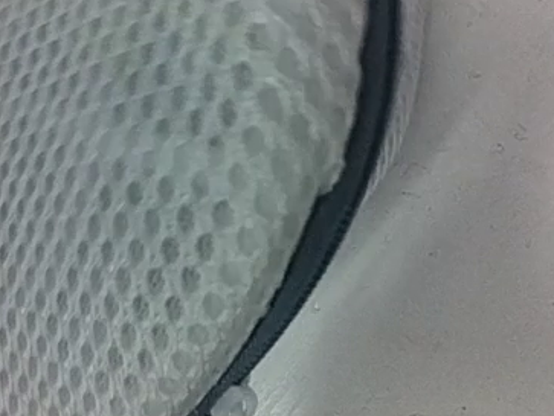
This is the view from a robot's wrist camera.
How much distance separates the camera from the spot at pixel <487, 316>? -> Roughly 17.7 centimetres
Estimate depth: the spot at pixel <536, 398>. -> Roughly 16.7 centimetres
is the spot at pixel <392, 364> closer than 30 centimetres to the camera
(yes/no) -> Yes
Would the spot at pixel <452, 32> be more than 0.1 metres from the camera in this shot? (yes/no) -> Yes
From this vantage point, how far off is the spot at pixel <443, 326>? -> Roughly 17.9 centimetres
